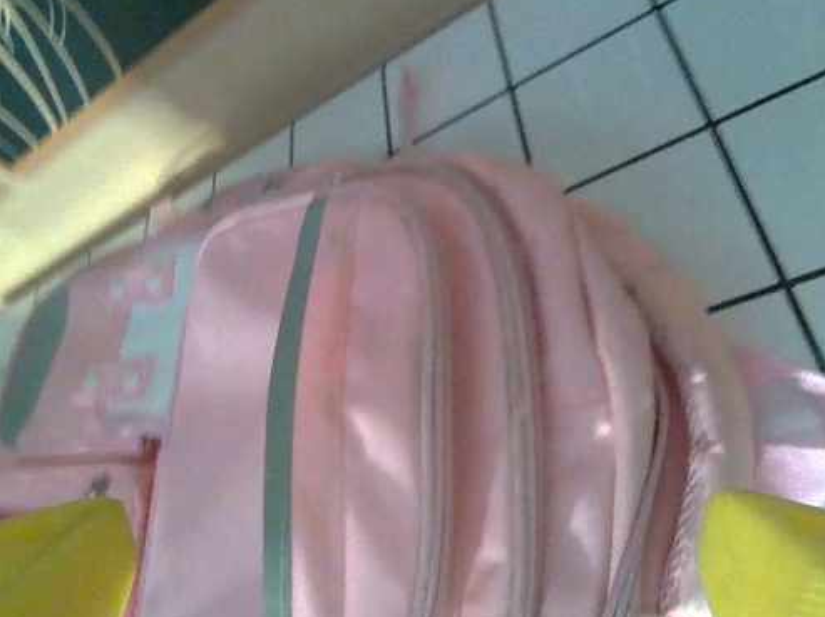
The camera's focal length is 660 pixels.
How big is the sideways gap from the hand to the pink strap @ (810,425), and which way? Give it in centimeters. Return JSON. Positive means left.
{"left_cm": -16.2}
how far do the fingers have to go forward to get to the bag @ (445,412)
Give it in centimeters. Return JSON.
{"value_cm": 12.5}
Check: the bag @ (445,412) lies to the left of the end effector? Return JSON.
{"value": false}
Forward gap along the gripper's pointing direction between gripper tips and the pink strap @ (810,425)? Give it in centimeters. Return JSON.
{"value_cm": 14.2}
